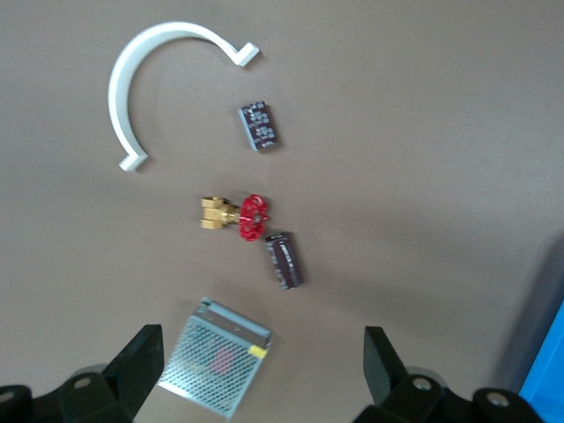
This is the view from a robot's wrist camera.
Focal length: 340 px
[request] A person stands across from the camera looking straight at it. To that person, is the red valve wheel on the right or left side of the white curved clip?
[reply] left
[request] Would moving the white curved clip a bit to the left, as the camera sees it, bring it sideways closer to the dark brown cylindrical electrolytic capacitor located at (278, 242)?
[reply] no
